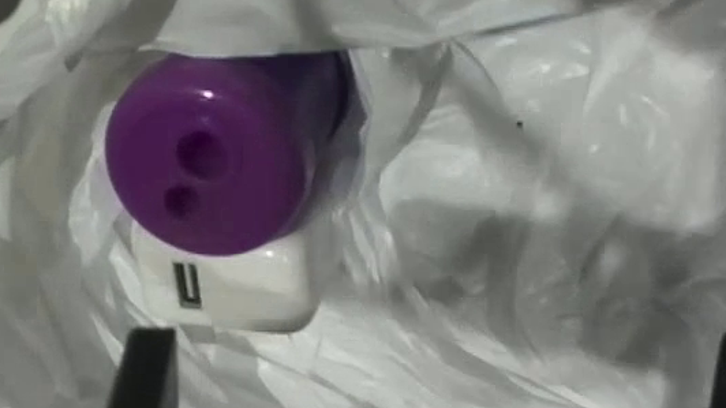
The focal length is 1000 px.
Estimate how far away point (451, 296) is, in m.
0.273
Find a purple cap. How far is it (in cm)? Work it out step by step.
Location: (221, 120)
Opposite edges: (105, 156), (321, 154)
Apparent size = √((321 - 105)² + (156 - 154)²) = 216 px
Actual size ≈ 4.7 cm
Depth = focal length · actual size / apparent size = 1000 · 4.7 / 216 = 21.8 cm
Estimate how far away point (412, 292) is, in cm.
27.5
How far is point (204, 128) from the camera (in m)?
0.208
